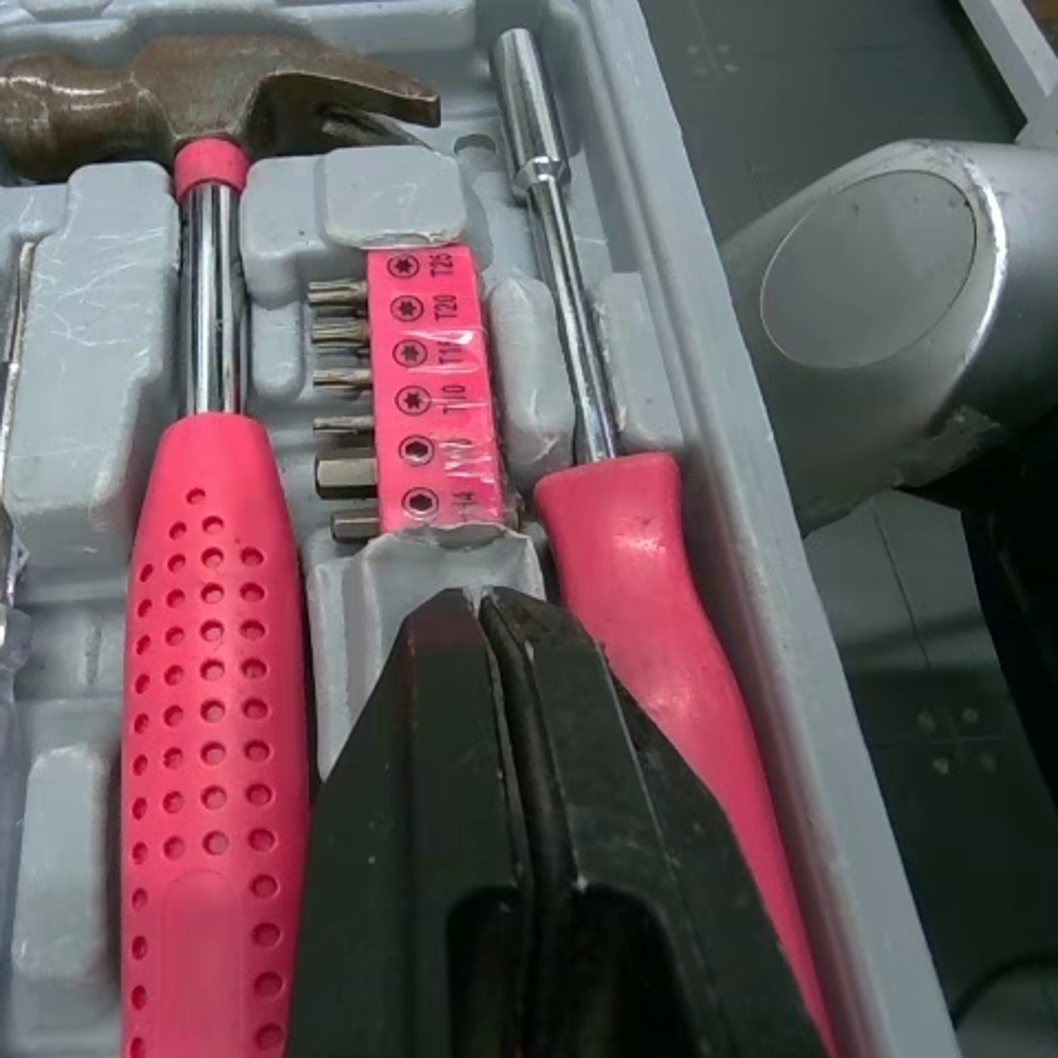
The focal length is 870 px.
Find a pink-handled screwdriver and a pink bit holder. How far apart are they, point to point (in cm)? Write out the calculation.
Pink-handled screwdriver: pixel (633, 532), depth: about 10.4 cm
Pink bit holder: pixel (415, 373), depth: about 11.6 cm
Difference across the image: about 3.4 cm
Depth difference = 11.6 - 10.4 = 1.2 cm
Total distance = sqrt(difference across the image^2 + depth difference^2) = sqrt(3.4^2 + 1.2^2) = 3.6 cm
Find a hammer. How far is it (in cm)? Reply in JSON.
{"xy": [212, 554], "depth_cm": 10.5}
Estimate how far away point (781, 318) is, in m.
0.27
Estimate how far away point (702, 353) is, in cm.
11.6
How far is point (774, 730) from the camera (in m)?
0.10
